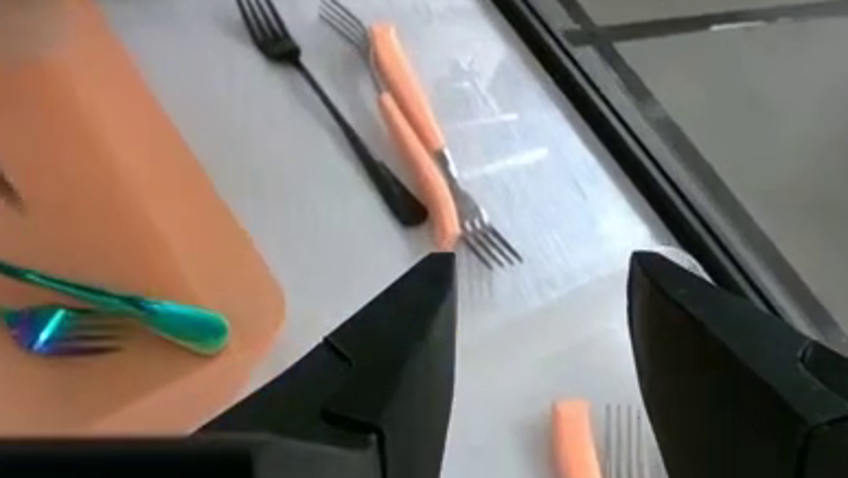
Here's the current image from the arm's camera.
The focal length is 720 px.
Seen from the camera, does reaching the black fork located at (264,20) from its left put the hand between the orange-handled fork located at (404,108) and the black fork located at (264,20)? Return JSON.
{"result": "no"}

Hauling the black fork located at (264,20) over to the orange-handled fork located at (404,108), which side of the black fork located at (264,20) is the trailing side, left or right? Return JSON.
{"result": "left"}

